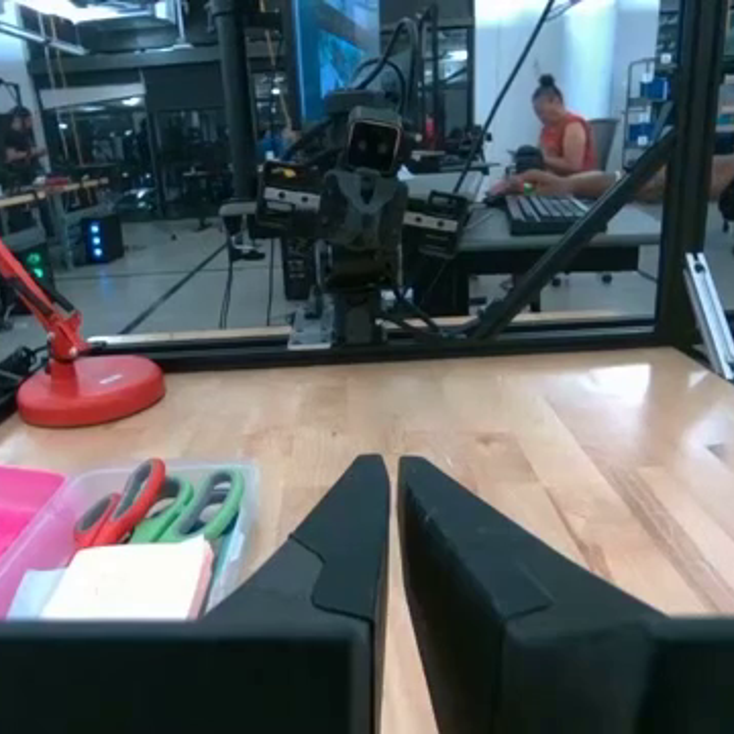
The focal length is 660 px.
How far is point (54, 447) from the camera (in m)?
0.596
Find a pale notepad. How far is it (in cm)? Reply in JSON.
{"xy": [145, 580], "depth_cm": 33.2}
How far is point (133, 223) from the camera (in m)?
5.479
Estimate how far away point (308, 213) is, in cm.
58.2
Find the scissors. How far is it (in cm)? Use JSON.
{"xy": [117, 512], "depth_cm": 40.5}
